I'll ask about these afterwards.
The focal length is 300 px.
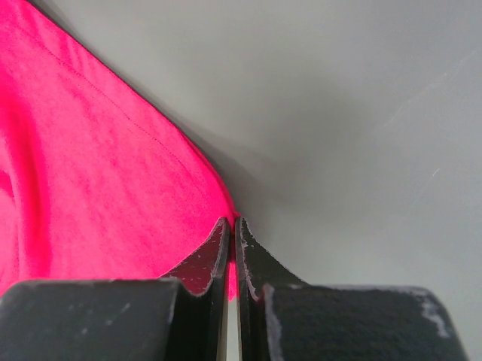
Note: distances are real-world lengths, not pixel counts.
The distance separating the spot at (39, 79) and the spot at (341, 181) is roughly 8.3 inches.
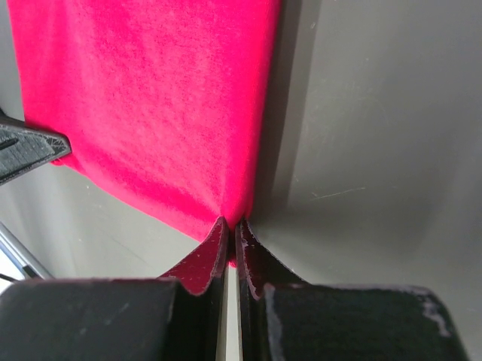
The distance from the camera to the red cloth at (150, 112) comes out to 6.0 inches.
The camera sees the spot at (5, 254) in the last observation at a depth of 22.8 inches.
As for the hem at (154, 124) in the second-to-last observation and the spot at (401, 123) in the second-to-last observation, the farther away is the hem at (154, 124) in the second-to-last observation.
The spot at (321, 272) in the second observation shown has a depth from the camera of 5.2 inches.
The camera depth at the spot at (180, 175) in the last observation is 6.0 inches.
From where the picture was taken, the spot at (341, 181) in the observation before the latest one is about 5.9 inches away.
